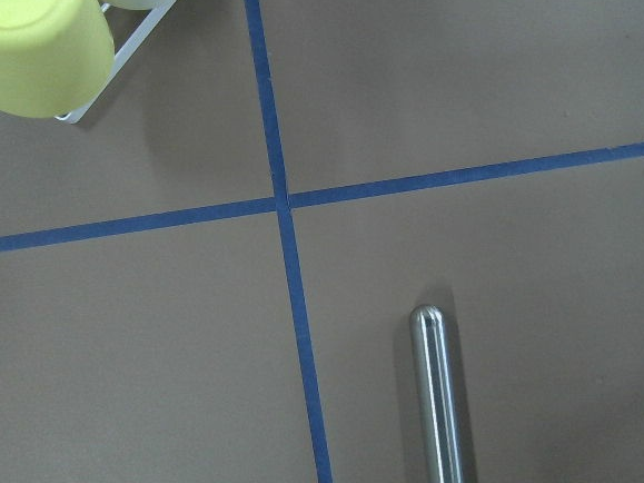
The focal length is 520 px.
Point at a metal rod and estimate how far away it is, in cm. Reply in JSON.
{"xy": [428, 333], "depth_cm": 34.8}
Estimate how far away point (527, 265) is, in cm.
36.6
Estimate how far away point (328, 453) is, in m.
0.360
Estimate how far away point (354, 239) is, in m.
0.357
